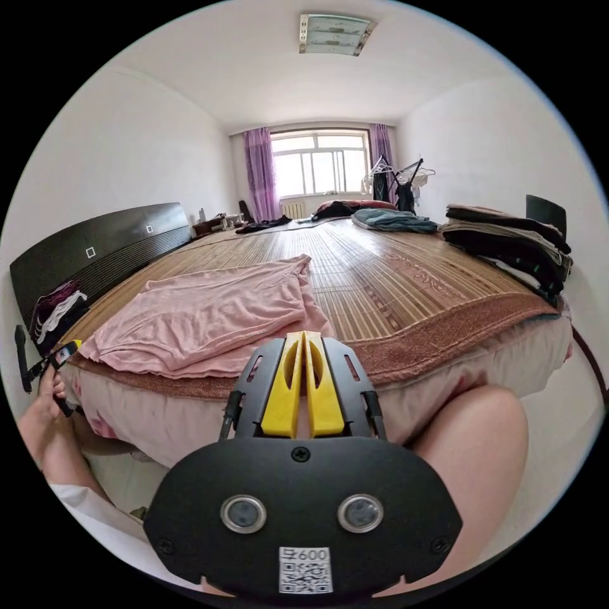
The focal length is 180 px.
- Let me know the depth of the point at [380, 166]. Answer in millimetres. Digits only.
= 2225
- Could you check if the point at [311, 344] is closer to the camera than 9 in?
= yes
